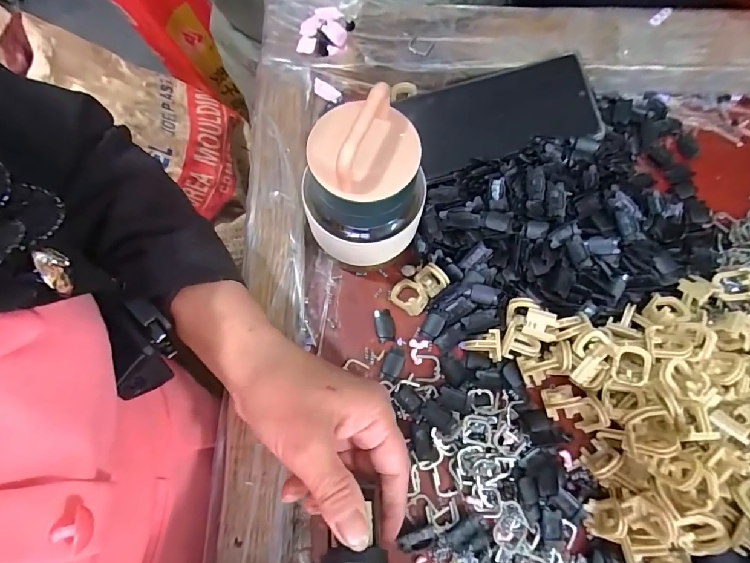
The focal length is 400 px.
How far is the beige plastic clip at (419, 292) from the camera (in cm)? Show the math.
Edges: (439, 266), (399, 308)
Physical size ≈ 4.1 cm
Size in the image = √((439 - 399)² + (308 - 266)²) = 58 px
Depth = focal length × physical size / size in the image = 400 × 4.1 / 58 = 28.3 cm
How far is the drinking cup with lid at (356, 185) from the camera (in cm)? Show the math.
Edges: (377, 82), (377, 265)
Physical size ≈ 10.9 cm
Size in the image = 265 - 82 = 183 px
Depth = focal length × physical size / size in the image = 400 × 10.9 / 183 = 23.8 cm
